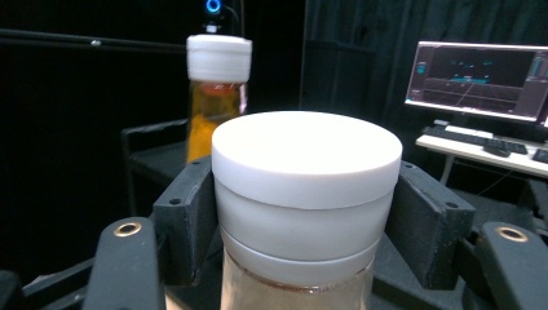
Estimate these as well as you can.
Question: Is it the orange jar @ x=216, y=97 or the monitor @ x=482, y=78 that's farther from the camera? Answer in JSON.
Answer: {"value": "monitor"}

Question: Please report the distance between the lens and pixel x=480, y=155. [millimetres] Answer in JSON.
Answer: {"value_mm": 1138}

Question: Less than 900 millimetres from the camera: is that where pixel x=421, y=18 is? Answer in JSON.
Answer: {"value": false}

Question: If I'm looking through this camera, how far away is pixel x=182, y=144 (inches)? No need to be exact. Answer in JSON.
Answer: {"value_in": 15}

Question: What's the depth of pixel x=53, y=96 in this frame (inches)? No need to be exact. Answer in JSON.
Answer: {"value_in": 34}

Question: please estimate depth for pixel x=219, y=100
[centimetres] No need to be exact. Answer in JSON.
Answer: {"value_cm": 24}

